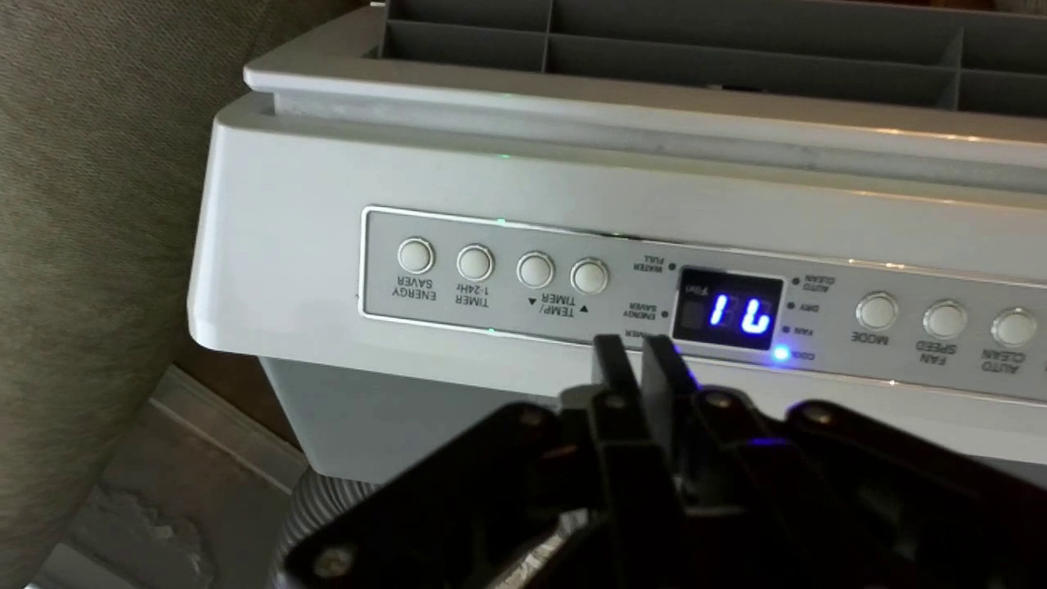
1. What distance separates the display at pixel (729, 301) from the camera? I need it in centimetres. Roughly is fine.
Looks like 24 centimetres.
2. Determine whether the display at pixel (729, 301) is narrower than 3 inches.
yes
